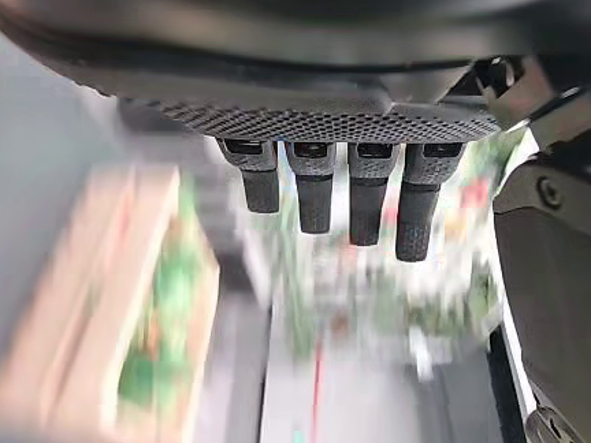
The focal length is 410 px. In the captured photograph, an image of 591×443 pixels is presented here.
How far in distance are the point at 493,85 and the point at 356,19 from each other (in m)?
0.025

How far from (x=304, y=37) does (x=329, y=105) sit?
0.016 metres

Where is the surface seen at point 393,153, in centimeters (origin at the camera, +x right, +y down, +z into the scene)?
(3.0, -2.0, 12.8)

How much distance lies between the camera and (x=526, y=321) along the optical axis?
0.265 feet

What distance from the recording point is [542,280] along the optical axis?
0.233 ft

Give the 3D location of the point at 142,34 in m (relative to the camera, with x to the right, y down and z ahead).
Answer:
(-0.018, -0.022, 0.056)

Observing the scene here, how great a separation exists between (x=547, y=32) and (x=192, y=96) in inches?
1.90

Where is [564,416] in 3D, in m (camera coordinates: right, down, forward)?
(0.060, 0.043, 0.085)

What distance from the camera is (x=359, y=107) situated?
67 mm

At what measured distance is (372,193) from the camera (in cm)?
16.5

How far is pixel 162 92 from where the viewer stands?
0.066m

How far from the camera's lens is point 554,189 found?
6.1 cm

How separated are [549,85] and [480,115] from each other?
0.067 feet

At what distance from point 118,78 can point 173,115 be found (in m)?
0.021

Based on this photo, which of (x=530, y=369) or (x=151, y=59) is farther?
(x=530, y=369)

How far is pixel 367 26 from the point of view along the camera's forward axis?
0.051m

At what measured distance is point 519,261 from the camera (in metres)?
0.075

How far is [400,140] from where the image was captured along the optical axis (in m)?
0.089

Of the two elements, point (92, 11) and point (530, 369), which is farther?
point (530, 369)
